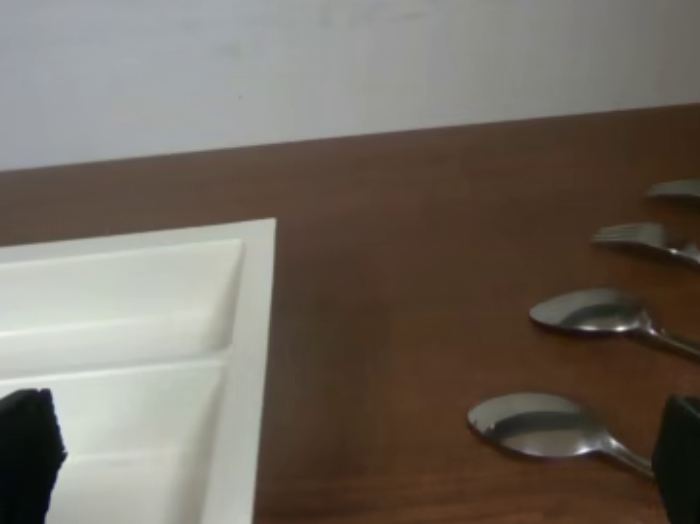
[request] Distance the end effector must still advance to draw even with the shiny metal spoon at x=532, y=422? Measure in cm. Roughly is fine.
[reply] 16
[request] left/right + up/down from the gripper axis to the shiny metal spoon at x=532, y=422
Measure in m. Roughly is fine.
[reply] 0.09 right, 0.16 down
